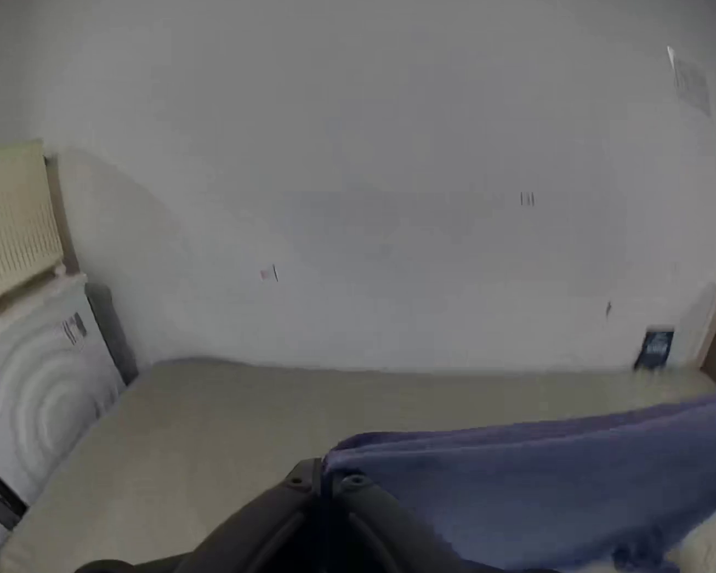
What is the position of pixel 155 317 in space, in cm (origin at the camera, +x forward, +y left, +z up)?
(87.0, 65.9, -8.4)

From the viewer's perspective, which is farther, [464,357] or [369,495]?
[464,357]

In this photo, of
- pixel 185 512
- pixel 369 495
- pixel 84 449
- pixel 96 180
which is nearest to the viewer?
pixel 369 495

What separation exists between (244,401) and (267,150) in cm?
60.7

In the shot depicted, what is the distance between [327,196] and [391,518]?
69.6 cm

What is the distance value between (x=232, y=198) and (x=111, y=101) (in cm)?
53.1

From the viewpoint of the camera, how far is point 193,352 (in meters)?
0.905

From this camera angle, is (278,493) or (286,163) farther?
(286,163)

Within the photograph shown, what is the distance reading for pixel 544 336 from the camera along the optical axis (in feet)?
2.535

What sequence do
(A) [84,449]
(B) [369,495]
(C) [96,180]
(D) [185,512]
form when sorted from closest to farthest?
(B) [369,495]
(D) [185,512]
(A) [84,449]
(C) [96,180]

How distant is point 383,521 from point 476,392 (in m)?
0.728

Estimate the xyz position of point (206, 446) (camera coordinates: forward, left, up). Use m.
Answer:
(0.541, 0.317, -0.331)

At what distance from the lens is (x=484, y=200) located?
26.52 inches

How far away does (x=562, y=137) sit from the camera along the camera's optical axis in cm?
59.3

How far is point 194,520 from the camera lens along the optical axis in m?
0.375

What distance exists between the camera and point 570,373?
741 millimetres

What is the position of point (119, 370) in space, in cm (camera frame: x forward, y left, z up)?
(88.0, 86.9, -27.9)

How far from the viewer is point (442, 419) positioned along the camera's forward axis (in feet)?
2.040

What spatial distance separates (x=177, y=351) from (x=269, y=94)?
0.830 m

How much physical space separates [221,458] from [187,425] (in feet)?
0.489

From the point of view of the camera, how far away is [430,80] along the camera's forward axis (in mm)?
588

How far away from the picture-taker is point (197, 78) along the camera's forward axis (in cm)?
60.5

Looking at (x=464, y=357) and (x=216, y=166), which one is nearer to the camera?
(x=216, y=166)
